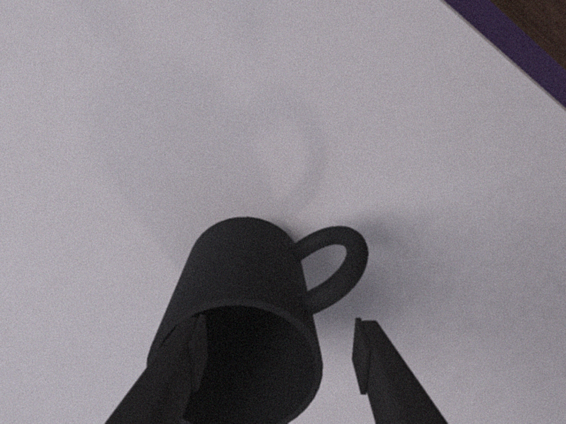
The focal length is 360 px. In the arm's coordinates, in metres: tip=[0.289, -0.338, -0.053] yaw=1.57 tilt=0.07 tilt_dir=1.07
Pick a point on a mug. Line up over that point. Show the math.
Mug: at (252, 340)
Where the gripper would land: (278, 310)
Offset right in the image ≈ -0.012 m
Offset up in the image ≈ -0.061 m
Image right, in the arm's axes = (cos(yaw), sin(yaw)) = (cos(1.57), sin(1.57)) = (0.001, 1.000)
Image up, in the arm's axes = (-sin(yaw), cos(yaw)) = (-1.000, 0.001)
Move = offset right · image right + offset up · image up = -0.012 · (0.001, 1.000) + (-0.061) · (-1.000, 0.001) = (0.061, -0.012) m
Goal = tip + move = (0.289, -0.338) + (0.061, -0.012) = (0.350, -0.350) m
Distance to move = √(0.061² + (-0.012)²) = 0.062 m
Lined up before moving (within 0.02 m)? 0.062 ≥ 0.02, so no
